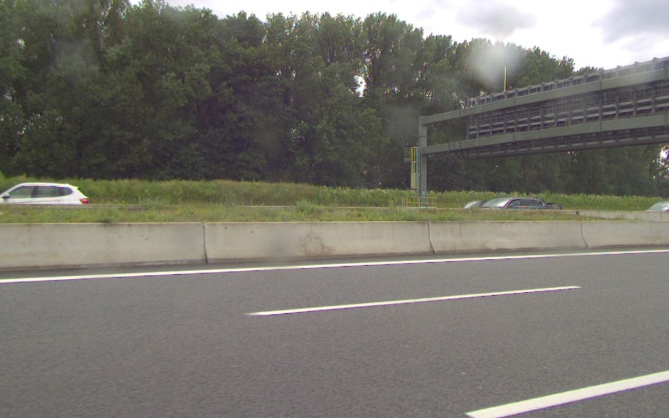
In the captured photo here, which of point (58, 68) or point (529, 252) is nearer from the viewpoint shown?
point (529, 252)

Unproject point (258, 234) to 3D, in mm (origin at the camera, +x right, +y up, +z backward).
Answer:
(-1673, -547, -12179)

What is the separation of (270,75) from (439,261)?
68.9m

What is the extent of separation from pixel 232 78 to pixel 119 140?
17.7 meters

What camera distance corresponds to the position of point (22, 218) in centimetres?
1044

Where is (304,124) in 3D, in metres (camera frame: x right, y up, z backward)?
(-4.36, 11.51, -78.37)

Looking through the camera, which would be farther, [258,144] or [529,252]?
[258,144]

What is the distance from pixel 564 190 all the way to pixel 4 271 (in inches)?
3075

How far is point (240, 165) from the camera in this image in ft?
249

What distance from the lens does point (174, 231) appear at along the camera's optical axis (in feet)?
36.7

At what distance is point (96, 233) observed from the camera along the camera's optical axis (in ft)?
34.0

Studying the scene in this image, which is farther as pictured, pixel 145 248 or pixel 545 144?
pixel 545 144

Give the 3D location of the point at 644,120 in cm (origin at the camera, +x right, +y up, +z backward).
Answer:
(2032, 564, -3805)

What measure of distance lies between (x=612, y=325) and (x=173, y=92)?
2718 inches

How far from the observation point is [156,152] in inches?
2752

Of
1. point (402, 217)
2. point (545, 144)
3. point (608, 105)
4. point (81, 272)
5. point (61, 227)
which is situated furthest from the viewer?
point (545, 144)

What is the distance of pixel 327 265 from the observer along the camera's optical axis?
10.9m

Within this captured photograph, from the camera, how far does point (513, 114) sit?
159 feet

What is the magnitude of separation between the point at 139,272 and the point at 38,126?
6186 centimetres

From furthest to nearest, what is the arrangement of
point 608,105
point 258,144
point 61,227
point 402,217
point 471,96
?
point 258,144 > point 471,96 > point 608,105 > point 402,217 > point 61,227

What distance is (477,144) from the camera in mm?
52062

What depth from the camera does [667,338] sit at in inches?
249

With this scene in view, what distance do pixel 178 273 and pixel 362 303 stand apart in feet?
12.0
